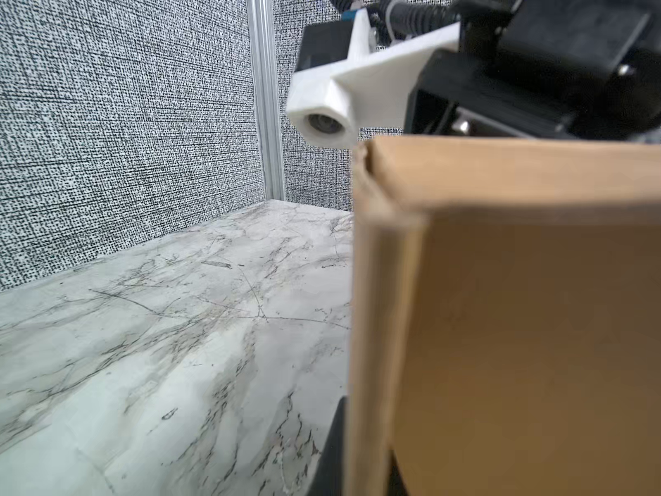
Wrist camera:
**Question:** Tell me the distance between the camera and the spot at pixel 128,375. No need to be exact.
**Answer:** 8 inches

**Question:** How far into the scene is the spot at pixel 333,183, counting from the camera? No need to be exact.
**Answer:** 25 inches

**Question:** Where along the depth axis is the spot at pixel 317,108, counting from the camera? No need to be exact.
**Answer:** 5 inches

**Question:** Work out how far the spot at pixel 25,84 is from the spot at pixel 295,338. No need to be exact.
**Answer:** 16 inches

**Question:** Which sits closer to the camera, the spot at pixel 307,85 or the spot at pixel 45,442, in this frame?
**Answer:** the spot at pixel 307,85

